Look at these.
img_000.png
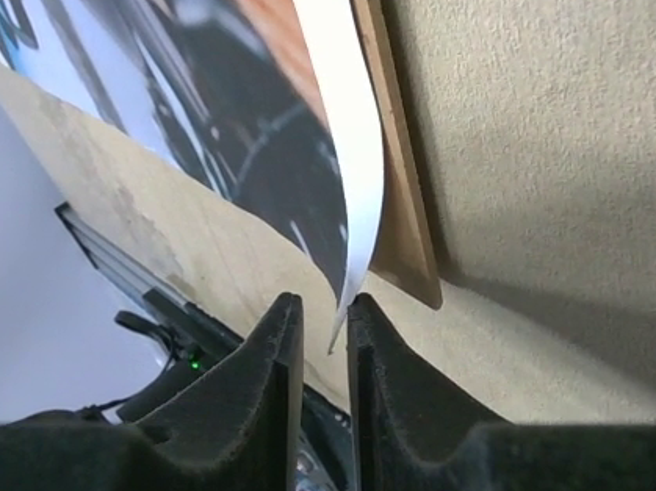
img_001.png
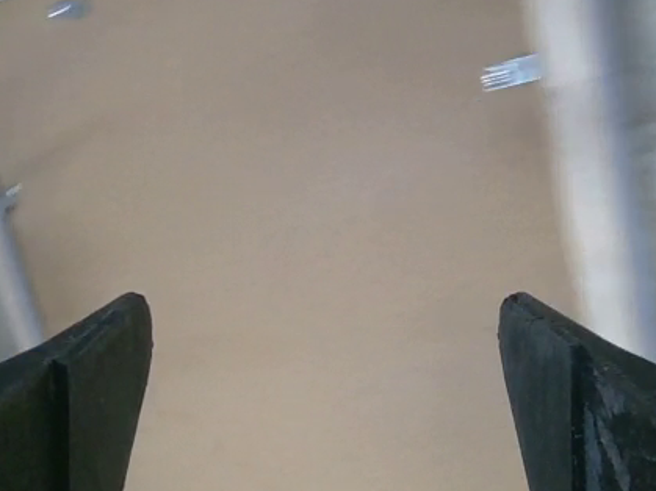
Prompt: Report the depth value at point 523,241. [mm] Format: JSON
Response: {"result_mm": 231}

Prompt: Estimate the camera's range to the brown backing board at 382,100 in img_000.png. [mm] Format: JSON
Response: {"result_mm": 112}

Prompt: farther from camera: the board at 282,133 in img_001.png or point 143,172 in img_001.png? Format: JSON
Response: {"result": "point 143,172 in img_001.png"}

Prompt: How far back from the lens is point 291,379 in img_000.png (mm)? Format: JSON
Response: {"result_mm": 104}

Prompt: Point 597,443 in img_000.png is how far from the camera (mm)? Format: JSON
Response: {"result_mm": 33}

